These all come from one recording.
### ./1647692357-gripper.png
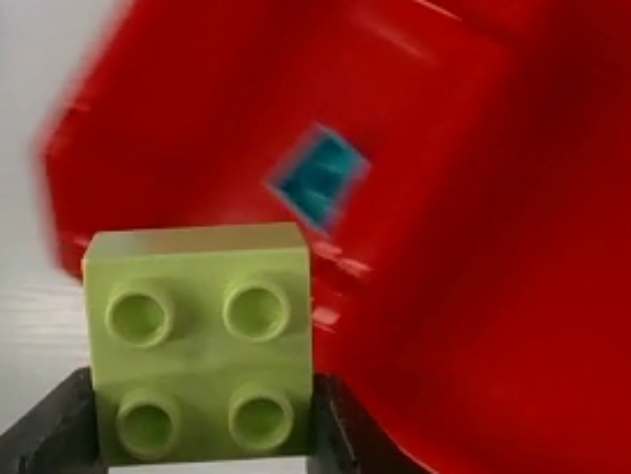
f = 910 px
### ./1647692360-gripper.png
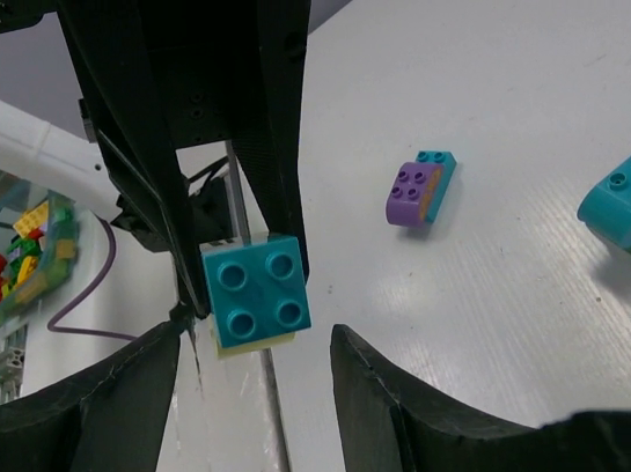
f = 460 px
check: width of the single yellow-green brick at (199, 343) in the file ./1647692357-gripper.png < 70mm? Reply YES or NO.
YES
